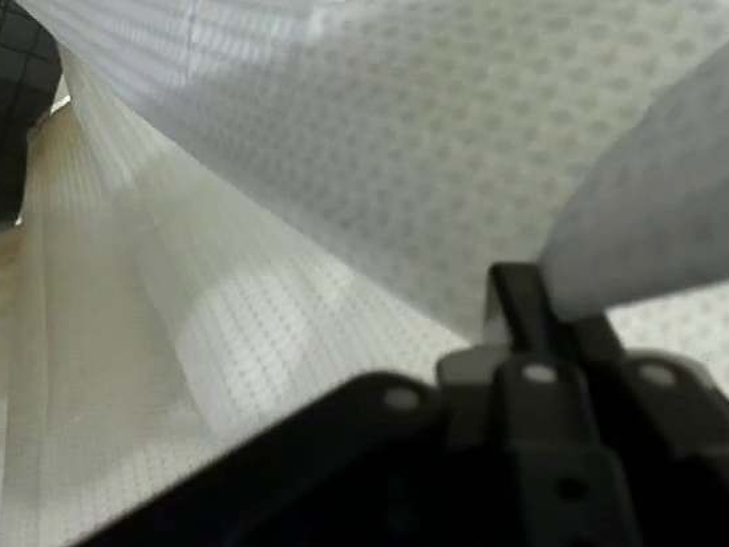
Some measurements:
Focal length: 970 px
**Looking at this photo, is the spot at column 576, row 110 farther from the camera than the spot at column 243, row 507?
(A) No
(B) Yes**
(B)

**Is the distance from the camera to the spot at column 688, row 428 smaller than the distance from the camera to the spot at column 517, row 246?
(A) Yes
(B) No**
(A)

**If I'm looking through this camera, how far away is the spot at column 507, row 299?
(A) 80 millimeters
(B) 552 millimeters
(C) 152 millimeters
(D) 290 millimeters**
(C)

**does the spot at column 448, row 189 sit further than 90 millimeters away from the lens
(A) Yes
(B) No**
(A)

